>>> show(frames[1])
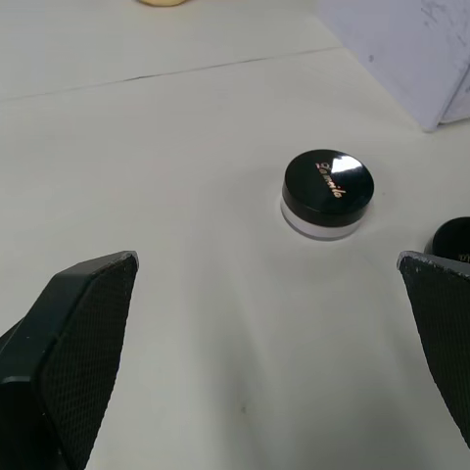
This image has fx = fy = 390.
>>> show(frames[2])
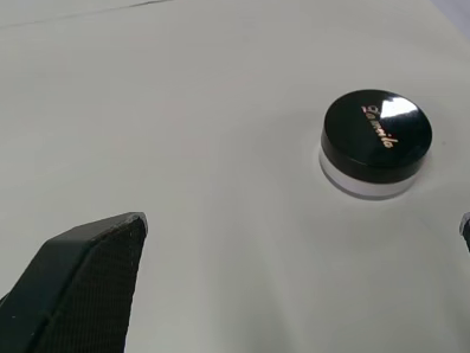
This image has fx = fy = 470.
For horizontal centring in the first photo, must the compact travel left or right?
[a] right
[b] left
b
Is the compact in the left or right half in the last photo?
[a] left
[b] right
b
